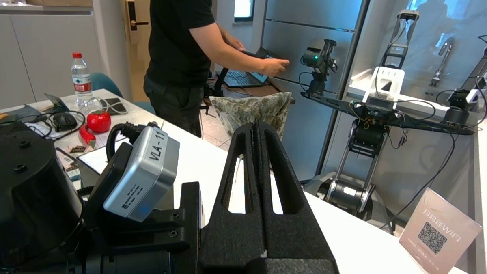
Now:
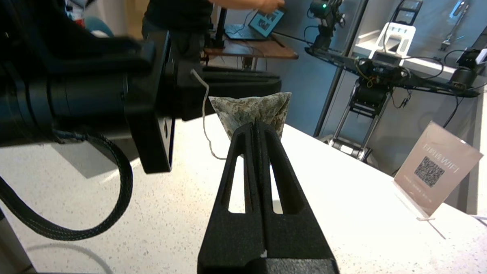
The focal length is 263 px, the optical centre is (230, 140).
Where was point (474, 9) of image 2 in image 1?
[457, 48]
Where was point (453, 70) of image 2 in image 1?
[445, 108]
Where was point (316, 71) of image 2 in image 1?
[313, 111]
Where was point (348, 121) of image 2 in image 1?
[349, 160]
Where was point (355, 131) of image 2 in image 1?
[357, 168]
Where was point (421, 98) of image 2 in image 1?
[418, 133]
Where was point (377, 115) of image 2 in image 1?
[377, 155]
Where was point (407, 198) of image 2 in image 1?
[414, 263]
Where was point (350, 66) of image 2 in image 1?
[346, 109]
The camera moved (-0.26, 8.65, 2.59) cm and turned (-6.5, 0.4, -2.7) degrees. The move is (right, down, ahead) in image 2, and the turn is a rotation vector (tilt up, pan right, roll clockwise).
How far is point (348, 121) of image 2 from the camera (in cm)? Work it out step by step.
Match in image 1: (349, 160)
Lens distortion: small
Without the rotation = (349, 160) rotated by (6.5, -0.4, 2.7) degrees = (346, 136)
Shift in y = 136 − 121 = 15 px
Pixels from centre = 136 − 140 = -4 px
Depth = (focal length × move down − pixels from centre × move ahead) ÷ shift = (263 × 8.65 − (-4) × 2.59) ÷ 15 = (2274.95 − (-10.36)) ÷ 15 = 2285.31 ÷ 15 = 152.4 cm
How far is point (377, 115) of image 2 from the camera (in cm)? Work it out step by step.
Match in image 1: (377, 155)
Lens distortion: small
Without the rotation = (377, 155) rotated by (6.5, -0.4, 2.7) degrees = (374, 132)
Shift in y = 132 − 115 = 17 px
Pixels from centre = 132 − 140 = -8 px
Depth = (focal length × move down − pixels from centre × move ahead) ÷ shift = (263 × 8.65 − (-8) × 2.59) ÷ 17 = (2274.95 − (-20.72)) ÷ 17 = 2295.67 ÷ 17 = 135.0 cm
